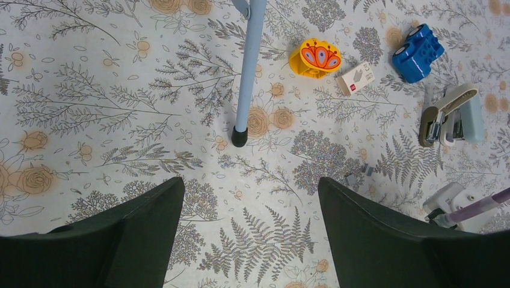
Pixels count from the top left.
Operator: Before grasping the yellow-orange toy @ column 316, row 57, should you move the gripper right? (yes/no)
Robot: yes
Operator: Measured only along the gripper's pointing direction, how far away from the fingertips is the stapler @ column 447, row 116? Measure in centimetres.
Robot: 24.0 cm more.
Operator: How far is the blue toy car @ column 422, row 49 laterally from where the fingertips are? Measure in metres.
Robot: About 0.256 m to the right, I think.
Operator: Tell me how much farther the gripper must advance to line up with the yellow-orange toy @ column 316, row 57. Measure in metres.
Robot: Estimated 0.222 m.
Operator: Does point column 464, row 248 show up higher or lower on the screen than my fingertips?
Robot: Point column 464, row 248 is lower in the photo.
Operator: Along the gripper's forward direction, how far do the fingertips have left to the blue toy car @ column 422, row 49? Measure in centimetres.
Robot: Estimated 28.5 cm.
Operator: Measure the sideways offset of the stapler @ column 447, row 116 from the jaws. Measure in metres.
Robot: From here, 0.329 m to the right.
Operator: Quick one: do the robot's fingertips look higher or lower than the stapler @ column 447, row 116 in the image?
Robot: In the image, the robot's fingertips appear lower than the stapler @ column 447, row 116.
